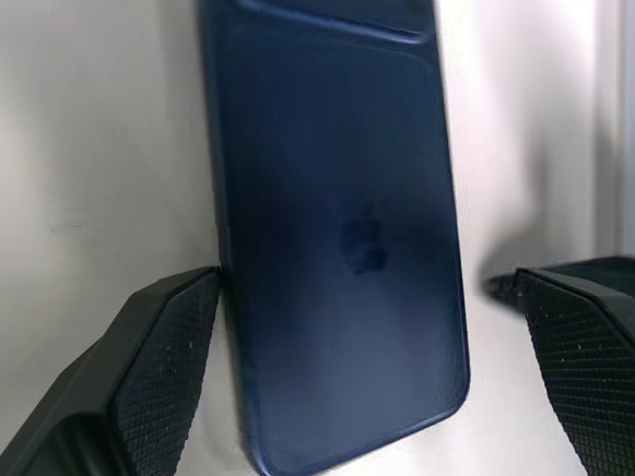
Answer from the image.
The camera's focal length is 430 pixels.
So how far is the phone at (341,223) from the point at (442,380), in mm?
Approximately 57 mm.
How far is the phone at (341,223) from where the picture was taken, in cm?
Approximately 10.6 cm.
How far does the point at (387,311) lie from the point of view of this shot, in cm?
Approximately 11.4 cm.
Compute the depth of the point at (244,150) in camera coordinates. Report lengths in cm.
Approximately 9.5 cm.
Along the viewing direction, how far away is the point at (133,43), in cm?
Approximately 9.5 cm.
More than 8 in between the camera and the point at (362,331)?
Nope.
